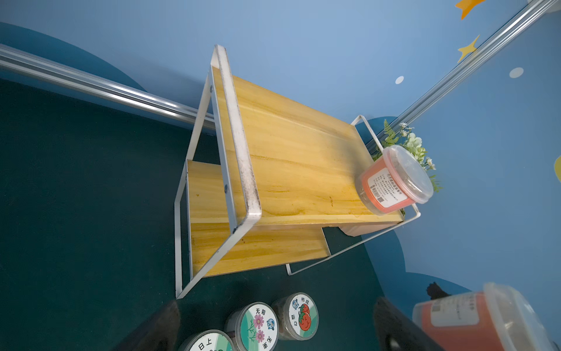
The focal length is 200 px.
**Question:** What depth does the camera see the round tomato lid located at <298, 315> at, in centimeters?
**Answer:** 40.6 centimeters

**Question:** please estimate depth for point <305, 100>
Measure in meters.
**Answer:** 0.602 meters

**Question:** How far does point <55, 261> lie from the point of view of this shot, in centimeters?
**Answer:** 31.8 centimeters

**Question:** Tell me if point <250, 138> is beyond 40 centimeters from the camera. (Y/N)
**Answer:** N

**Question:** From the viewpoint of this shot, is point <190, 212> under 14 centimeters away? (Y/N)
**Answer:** N

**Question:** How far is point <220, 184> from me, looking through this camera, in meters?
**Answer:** 0.367 meters

